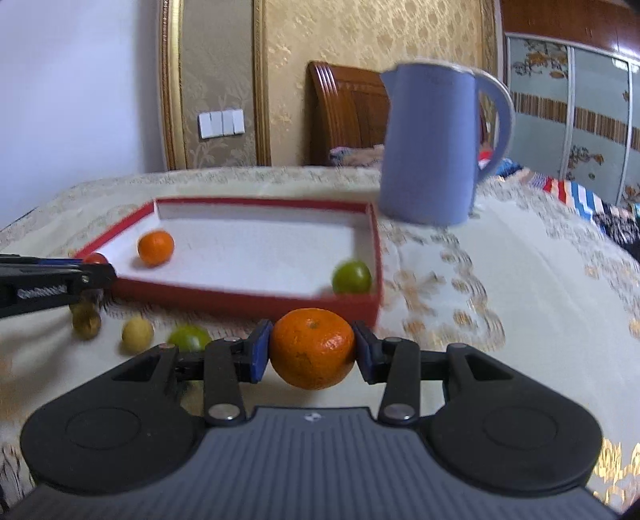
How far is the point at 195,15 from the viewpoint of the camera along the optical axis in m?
0.75

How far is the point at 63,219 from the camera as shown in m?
0.46

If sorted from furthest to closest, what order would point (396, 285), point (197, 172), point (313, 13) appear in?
1. point (313, 13)
2. point (197, 172)
3. point (396, 285)

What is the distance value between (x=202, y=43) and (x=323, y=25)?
1.999ft

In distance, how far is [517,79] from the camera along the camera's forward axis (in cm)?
236.9

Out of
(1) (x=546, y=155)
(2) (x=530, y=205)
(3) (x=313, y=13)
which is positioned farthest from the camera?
(1) (x=546, y=155)

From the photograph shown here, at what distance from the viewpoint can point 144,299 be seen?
9.61 inches

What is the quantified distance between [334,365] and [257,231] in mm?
278

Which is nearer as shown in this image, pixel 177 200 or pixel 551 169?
pixel 177 200

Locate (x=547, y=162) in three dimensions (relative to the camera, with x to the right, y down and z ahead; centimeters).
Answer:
(264.1, -101.7, 243.2)

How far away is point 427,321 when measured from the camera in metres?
0.23

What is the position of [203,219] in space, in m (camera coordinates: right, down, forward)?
(-0.154, -0.049, 0.407)

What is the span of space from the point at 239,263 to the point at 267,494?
285mm

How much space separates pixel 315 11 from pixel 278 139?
26.11 inches

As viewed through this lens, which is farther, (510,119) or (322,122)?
(322,122)

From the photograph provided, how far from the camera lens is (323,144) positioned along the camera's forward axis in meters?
1.24

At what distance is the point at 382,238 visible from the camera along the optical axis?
1.179 feet

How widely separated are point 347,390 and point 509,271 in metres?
0.24

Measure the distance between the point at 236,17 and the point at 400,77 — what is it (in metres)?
0.90

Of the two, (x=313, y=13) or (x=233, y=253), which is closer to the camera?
(x=233, y=253)

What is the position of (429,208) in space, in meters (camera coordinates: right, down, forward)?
(0.164, -0.063, 0.390)

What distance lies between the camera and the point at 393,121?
39.3 cm

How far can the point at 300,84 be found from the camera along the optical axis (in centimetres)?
116.1
